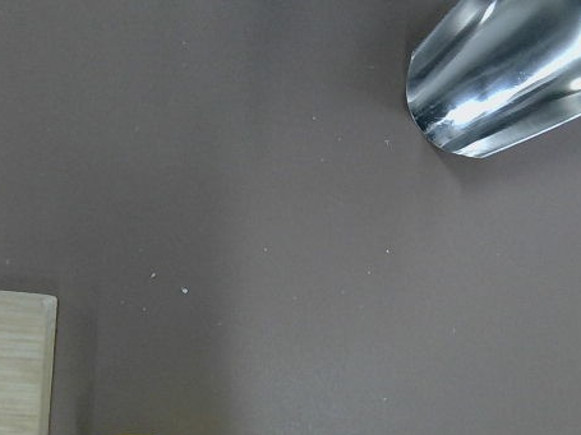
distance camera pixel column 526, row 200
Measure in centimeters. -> 34 centimeters.
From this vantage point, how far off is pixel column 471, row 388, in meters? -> 0.34 meters.
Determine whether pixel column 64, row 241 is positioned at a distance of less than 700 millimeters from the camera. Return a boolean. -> True
